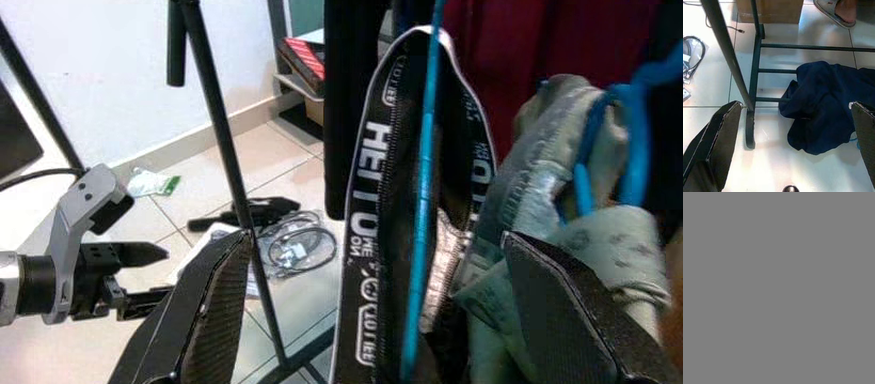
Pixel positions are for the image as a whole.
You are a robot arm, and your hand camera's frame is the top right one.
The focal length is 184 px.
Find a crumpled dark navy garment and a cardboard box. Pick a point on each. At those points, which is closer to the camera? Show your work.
Crumpled dark navy garment: pixel (828, 102), depth ≈ 64.6 cm
Cardboard box: pixel (770, 1), depth ≈ 78.9 cm
Compare the depths: 64.6 < 78.9
Closer: crumpled dark navy garment
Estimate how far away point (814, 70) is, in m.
0.66
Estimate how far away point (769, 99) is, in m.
0.64
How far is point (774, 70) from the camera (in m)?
0.68
